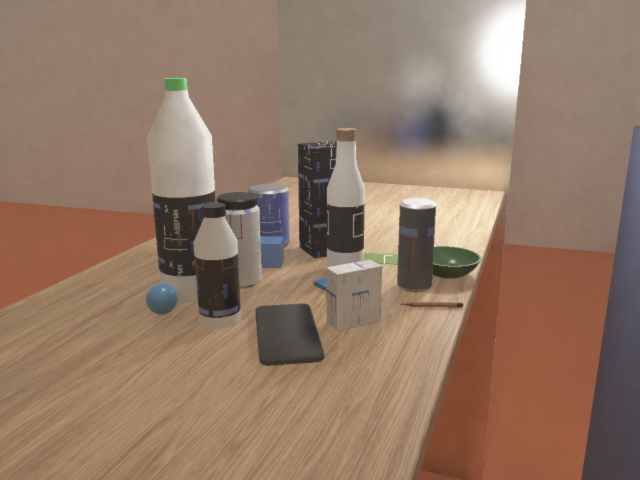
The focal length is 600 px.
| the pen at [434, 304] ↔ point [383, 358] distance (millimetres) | 169 |
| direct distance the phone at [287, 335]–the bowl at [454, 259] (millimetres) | 379 |
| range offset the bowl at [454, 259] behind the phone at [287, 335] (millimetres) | 257 |
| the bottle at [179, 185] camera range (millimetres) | 812 |
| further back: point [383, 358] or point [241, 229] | point [241, 229] |
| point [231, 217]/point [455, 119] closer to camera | point [231, 217] |
